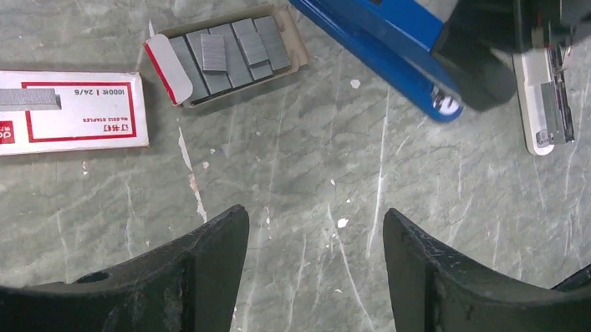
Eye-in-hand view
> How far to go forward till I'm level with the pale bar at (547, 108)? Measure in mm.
156 mm
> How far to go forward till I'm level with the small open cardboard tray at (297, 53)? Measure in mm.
117 mm
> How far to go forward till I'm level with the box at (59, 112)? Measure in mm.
43 mm
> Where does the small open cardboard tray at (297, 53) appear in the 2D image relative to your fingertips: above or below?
above
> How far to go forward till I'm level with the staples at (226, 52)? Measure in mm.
101 mm
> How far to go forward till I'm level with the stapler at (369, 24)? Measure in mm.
123 mm
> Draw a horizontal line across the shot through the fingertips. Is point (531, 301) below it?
yes
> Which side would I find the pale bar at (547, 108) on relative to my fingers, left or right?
right
